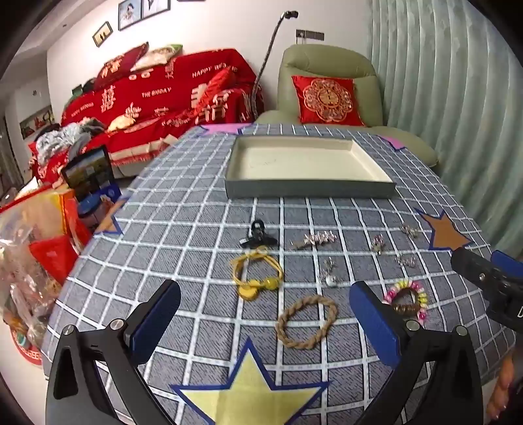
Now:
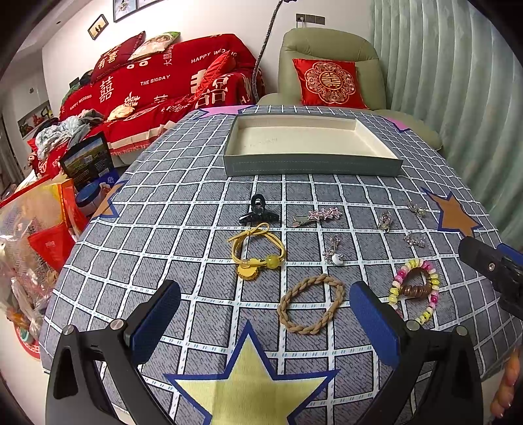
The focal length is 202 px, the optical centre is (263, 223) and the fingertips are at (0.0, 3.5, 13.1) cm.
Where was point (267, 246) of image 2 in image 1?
[266, 269]
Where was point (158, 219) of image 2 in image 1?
[162, 238]
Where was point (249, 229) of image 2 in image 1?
[249, 252]
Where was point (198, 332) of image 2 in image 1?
[202, 346]
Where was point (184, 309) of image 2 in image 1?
[189, 325]
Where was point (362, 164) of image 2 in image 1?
[357, 188]
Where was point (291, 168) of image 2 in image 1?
[288, 192]
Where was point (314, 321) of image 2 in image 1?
[309, 337]
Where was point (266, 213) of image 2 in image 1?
[265, 237]
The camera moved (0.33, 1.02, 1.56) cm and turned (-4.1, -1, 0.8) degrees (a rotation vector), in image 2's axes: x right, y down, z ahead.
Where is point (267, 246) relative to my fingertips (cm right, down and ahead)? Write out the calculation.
In image 1: (266, 269)
Lens distortion: small
Corrected for the turn = (266, 269) rotated by (4.1, 1, -0.8) degrees = (270, 254)
Disparity in y = 254 - 246 = 8 px, too small to triangulate
Depth by eye ≈ 20.4 cm
Right of the camera = (x - centre x) · depth / focal length = (267 - 263) · 20.4 / 202 = 0.4 cm
Down from the camera = (y - centre y) · depth / focal length = (246 - 223) · 20.4 / 202 = 2.3 cm
Offset = (right, down, depth) - fingertips = (0.4, 2.3, 20.4) - (0.0, 3.5, 13.1) = (0.4, -1.2, 7.3) cm
Between the fingers? no
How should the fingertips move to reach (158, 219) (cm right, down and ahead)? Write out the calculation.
In image 1: (162, 238)
Lens distortion: too large to triangulate
Depth by eye ≈ 23.6 cm
Right of the camera ≈ -13.7 cm
Down from the camera ≈ -0.6 cm
Offset = (right, down, depth) - fingertips = (-13.7, -0.6, 23.6) - (0.0, 3.5, 13.1) = (-13.7, -4.1, 10.5) cm
Between the fingers? no
